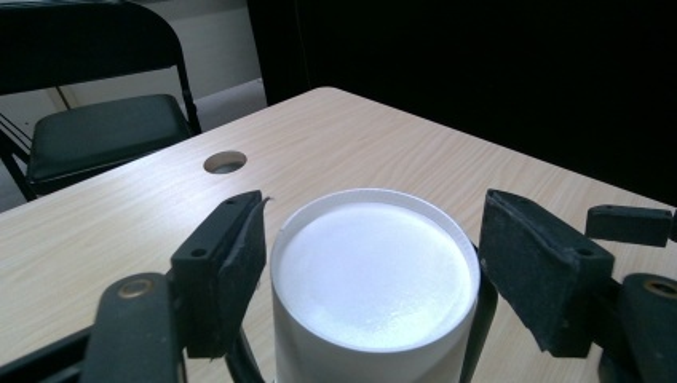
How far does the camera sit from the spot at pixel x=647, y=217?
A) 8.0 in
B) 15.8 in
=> A
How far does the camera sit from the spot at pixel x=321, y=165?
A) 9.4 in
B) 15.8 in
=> B
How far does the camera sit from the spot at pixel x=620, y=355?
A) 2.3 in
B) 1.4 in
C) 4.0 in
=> A
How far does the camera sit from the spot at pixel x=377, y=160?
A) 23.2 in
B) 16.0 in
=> B
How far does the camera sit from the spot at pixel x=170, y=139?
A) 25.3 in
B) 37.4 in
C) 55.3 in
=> B
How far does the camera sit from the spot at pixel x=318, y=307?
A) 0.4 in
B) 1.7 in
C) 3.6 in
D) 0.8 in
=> C
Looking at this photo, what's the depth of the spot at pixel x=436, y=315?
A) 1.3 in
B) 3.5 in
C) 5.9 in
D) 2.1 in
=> B
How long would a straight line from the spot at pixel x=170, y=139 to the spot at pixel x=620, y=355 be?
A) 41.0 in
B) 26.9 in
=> A
